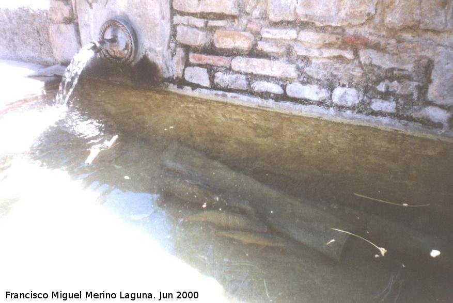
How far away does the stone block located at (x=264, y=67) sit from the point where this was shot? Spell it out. two hundred two centimetres
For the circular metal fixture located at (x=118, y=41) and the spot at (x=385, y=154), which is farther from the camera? the circular metal fixture located at (x=118, y=41)
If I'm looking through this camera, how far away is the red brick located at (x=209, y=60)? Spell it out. two hundred twelve centimetres
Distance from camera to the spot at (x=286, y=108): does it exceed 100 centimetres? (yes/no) yes
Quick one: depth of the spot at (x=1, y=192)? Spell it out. one hundred forty-one centimetres
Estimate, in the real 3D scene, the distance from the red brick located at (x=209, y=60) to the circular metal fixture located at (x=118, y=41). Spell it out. fifty-two centimetres
